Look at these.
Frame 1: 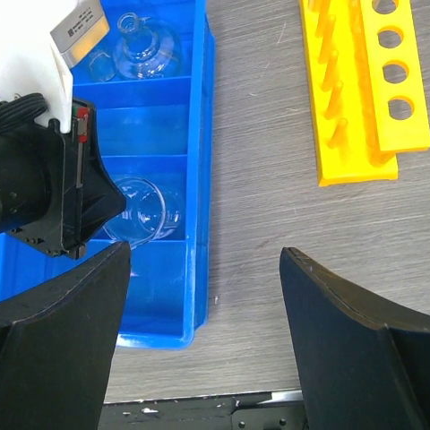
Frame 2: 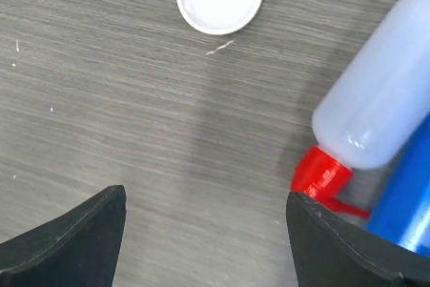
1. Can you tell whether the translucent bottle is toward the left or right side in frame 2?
right
